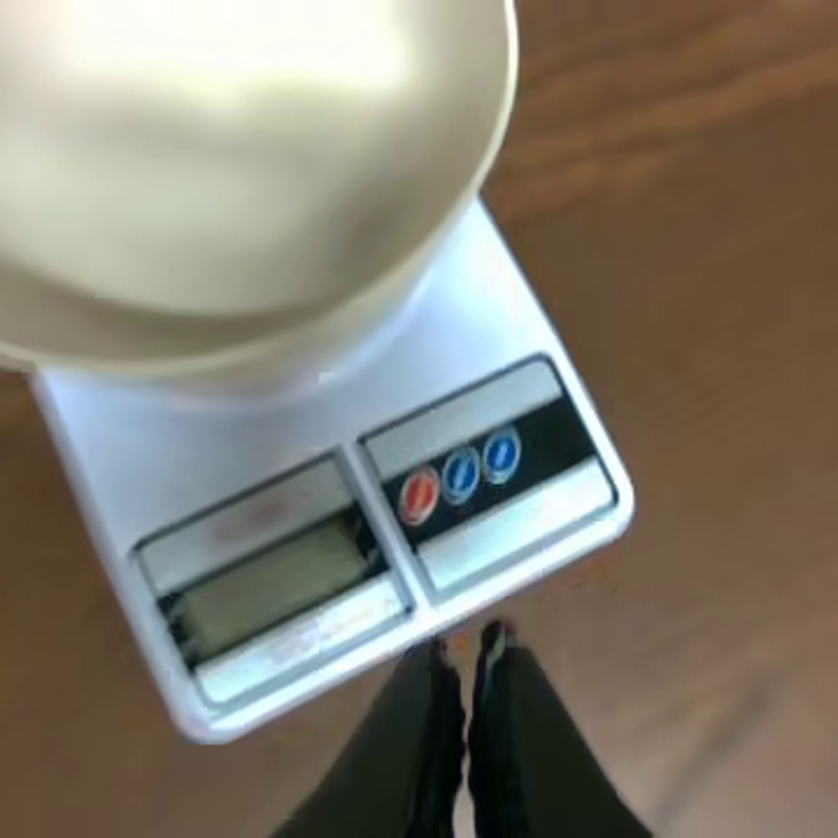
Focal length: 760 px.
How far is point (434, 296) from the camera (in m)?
0.245
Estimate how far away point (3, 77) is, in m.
0.209
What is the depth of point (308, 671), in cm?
22.1
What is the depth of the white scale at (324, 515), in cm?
23.0
